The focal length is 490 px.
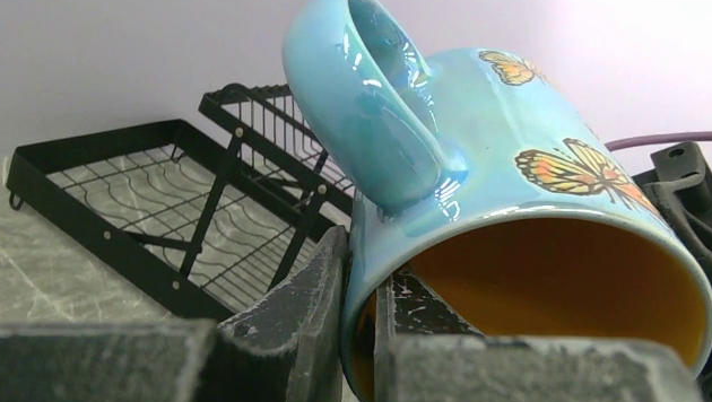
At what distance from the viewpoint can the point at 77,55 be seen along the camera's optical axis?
2.098 feet

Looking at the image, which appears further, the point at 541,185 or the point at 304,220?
the point at 304,220

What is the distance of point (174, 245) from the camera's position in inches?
24.92

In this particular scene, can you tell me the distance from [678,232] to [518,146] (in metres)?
0.086

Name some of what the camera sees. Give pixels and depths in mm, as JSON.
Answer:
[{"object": "mug", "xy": [498, 159], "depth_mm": 105}]

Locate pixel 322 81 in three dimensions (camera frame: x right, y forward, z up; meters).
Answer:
(-0.006, 0.093, 0.023)

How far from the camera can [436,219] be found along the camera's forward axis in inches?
3.76

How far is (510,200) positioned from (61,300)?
21.39 inches

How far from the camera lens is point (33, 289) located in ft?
1.672

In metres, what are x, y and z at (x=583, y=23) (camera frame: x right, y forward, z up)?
(0.347, 0.710, 0.271)

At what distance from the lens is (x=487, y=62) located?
145mm

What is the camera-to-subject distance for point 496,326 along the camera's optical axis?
0.498 ft

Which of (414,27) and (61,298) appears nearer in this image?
(61,298)

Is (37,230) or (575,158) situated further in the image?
(37,230)

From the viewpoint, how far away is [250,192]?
0.797 metres

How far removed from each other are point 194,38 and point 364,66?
0.720m

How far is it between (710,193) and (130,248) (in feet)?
1.707

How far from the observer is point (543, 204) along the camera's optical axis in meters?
0.091
